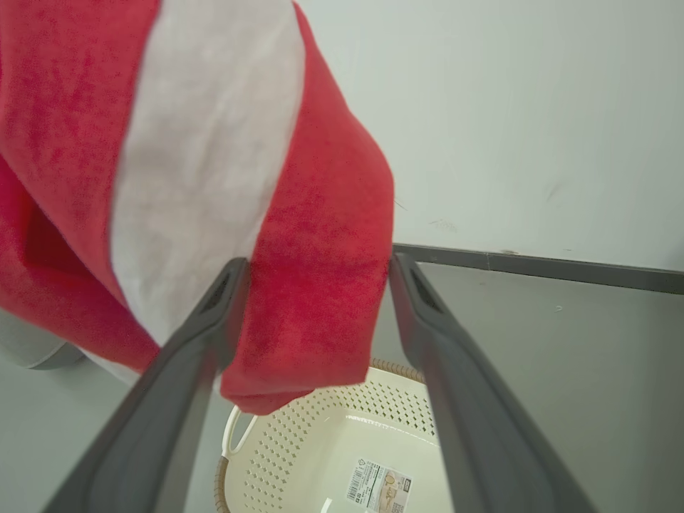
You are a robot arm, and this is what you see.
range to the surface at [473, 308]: 637 millimetres.
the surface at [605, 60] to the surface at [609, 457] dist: 436 millimetres.
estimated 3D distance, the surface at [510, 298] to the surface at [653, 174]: 267 millimetres.
